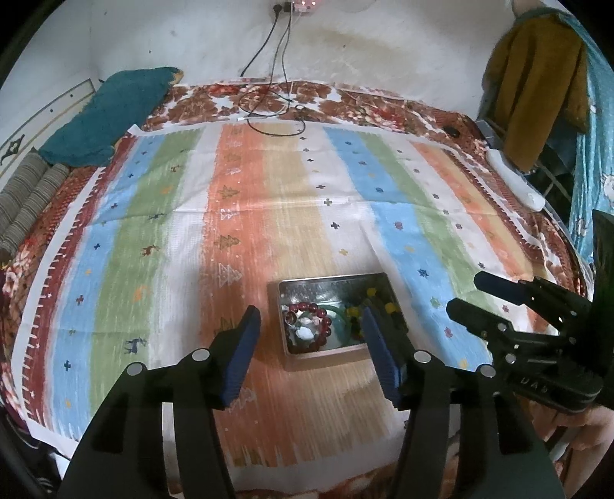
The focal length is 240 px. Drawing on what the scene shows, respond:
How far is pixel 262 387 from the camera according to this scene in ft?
0.750

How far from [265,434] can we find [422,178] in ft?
2.233

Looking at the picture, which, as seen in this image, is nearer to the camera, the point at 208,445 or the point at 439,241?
the point at 208,445

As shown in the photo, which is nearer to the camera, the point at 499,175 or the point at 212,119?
the point at 212,119

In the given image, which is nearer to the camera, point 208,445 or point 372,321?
point 208,445

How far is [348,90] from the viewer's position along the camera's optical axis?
0.852 metres

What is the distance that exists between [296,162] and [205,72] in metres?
0.730

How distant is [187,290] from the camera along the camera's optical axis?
28.7cm

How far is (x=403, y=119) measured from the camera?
2.767 feet

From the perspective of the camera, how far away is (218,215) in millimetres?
384

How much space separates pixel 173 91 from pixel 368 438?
118.0 centimetres

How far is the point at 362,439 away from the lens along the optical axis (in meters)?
0.195

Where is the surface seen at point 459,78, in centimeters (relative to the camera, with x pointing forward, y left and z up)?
(80.5, -79.0, 93.4)

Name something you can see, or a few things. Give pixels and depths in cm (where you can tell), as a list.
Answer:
- green bangle (340, 317)
- yellow-and-black bead string (390, 307)
- rolled striped blanket (27, 200)
- striped cloth (184, 215): 37.0 cm
- teal pillow (111, 115)
- small metal box (334, 281): 28.0 cm

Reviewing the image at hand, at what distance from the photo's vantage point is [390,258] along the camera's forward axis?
385 mm

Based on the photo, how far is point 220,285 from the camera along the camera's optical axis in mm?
300

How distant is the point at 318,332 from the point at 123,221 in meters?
0.404

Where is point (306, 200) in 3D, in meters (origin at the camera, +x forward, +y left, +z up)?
(0.442, 0.009, 0.100)
